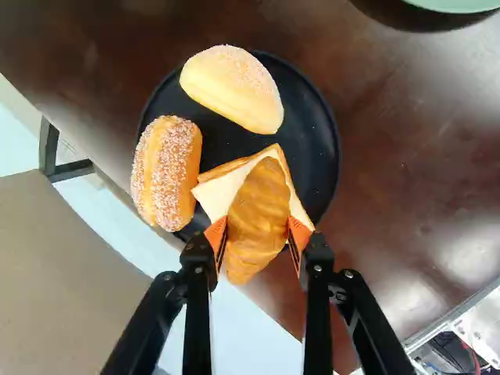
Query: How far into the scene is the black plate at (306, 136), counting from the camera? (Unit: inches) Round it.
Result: 9 in.
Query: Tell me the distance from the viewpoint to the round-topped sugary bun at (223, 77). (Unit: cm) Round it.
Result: 17 cm.
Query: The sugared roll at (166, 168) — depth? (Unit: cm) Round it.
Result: 19 cm.
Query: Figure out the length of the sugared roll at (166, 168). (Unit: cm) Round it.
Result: 12 cm.
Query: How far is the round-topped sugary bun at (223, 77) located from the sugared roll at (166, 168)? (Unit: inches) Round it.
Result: 4 in.
